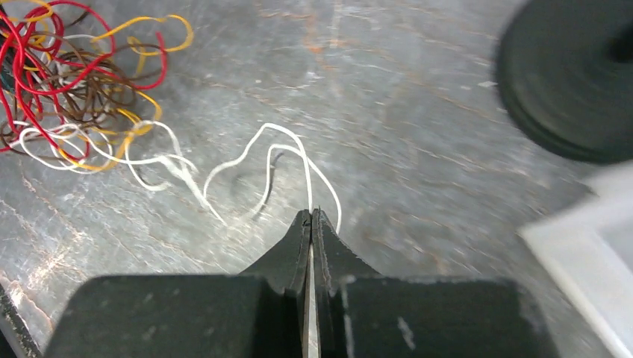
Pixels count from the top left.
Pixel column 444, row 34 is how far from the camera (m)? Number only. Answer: 0.209
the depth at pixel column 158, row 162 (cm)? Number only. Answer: 23.6
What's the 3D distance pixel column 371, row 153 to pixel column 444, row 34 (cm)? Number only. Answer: 9.2
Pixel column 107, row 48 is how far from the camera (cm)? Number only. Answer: 25.9
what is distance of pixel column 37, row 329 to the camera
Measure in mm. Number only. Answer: 237
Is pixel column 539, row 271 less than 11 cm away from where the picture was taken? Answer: No.
